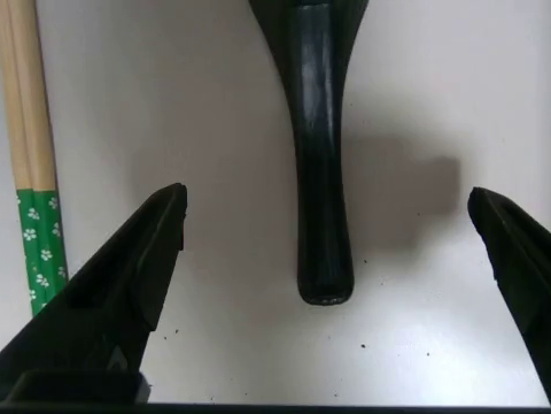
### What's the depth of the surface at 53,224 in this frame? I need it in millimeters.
It's 157mm away.

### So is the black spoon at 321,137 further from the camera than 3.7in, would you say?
yes

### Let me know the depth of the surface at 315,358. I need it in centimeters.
Roughly 17.0cm.

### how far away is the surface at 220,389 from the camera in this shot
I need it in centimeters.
About 17.5cm from the camera.

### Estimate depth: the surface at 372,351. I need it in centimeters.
Around 16.6cm.

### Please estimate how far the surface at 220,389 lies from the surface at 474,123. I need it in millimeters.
It's about 160mm.

